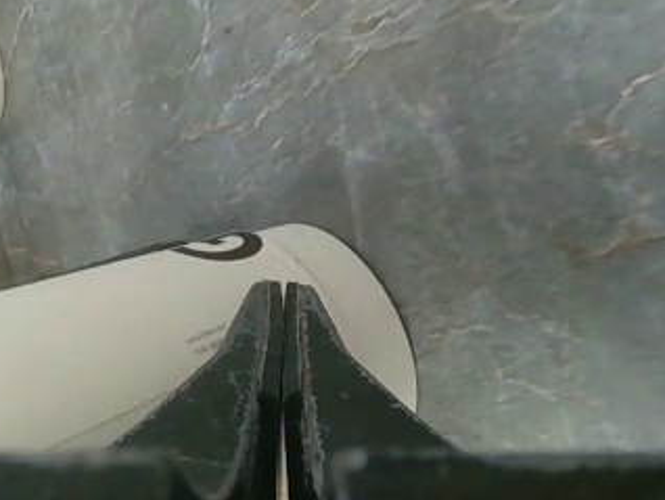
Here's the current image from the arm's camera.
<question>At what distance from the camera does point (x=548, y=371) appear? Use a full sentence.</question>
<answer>The picture puts point (x=548, y=371) at a depth of 6.0 in.</answer>
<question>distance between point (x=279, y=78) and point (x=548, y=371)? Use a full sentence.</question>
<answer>A straight line from point (x=279, y=78) to point (x=548, y=371) would be 3.4 in long.</answer>
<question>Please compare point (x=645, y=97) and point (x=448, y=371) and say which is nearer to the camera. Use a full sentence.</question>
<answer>Of point (x=645, y=97) and point (x=448, y=371), the camera is closer to point (x=645, y=97).</answer>
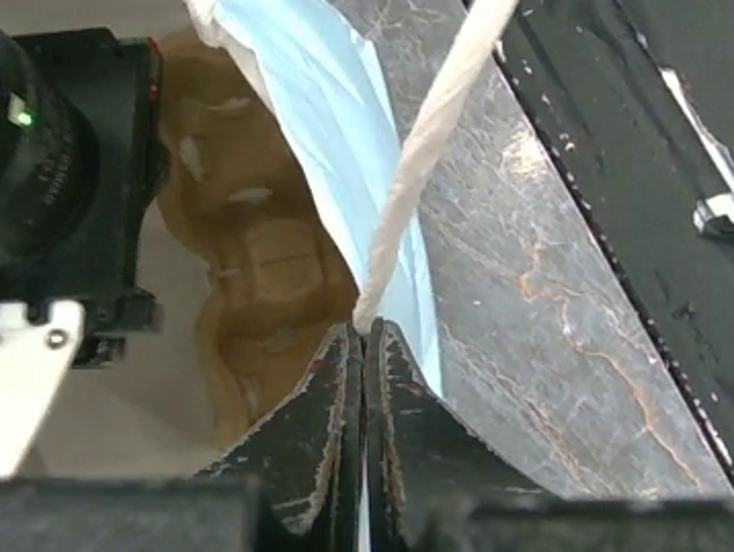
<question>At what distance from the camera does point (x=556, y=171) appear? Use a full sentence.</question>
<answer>The picture puts point (x=556, y=171) at a depth of 15.1 in.</answer>
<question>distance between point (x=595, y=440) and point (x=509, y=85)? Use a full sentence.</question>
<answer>A straight line from point (x=595, y=440) to point (x=509, y=85) would be 6.9 in long.</answer>
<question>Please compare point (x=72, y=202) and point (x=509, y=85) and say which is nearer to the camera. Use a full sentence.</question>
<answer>Of point (x=72, y=202) and point (x=509, y=85), the camera is closer to point (x=72, y=202).</answer>
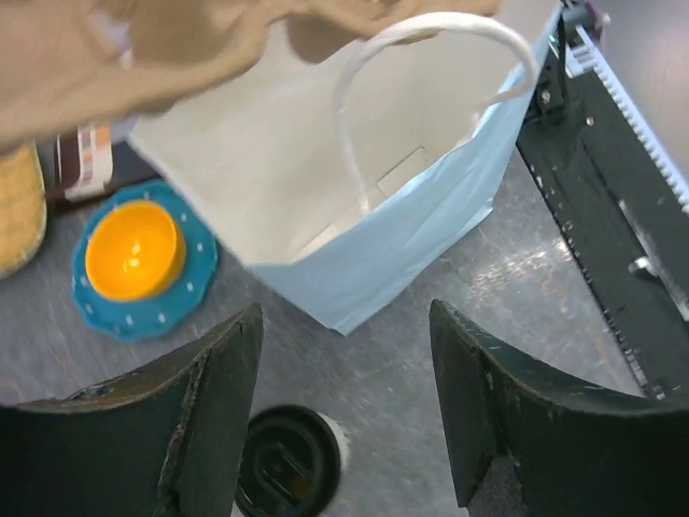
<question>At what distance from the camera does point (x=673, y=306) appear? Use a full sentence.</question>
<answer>The picture puts point (x=673, y=306) at a depth of 15.4 in.</answer>
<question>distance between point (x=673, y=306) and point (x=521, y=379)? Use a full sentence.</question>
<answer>A straight line from point (x=673, y=306) to point (x=521, y=379) would be 16.2 in long.</answer>
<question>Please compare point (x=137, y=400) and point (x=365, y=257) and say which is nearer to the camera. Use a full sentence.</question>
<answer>Of point (x=137, y=400) and point (x=365, y=257), the camera is closer to point (x=137, y=400).</answer>
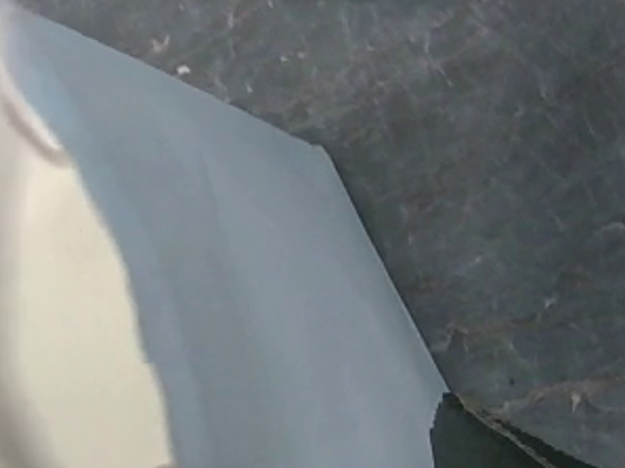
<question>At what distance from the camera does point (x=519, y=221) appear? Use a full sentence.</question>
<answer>The picture puts point (x=519, y=221) at a depth of 15.9 in.</answer>
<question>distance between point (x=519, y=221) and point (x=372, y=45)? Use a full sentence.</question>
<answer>A straight line from point (x=519, y=221) to point (x=372, y=45) would be 4.7 in long.</answer>
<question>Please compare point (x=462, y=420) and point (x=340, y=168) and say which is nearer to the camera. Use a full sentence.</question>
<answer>Of point (x=462, y=420) and point (x=340, y=168), the camera is closer to point (x=462, y=420).</answer>
